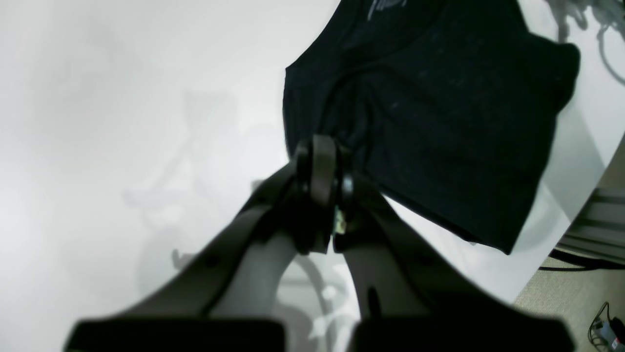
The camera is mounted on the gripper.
The actual distance between pixel 515,162 and pixel 32,90 is close to 44.2 cm.
From the lens, pixel 515,162 is about 26.5 cm away.
Relative to the camera, pixel 20,319 sits at a depth of 23.0 cm.
From pixel 222,198 to pixel 21,66 it is 19.6 cm.
The scene depth at pixel 403,38 is 25.3 cm.
